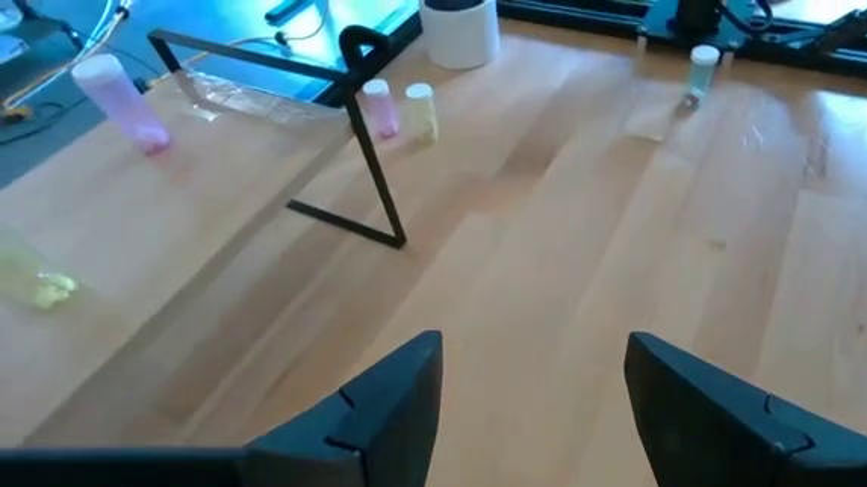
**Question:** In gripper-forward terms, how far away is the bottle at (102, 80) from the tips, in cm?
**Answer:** 23.4

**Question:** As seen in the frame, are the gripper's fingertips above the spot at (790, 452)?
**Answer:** yes

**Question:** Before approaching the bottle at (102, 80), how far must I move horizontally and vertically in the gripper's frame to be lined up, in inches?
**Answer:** left 10.1, then up 2.7

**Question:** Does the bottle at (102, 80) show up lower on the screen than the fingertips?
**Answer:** no

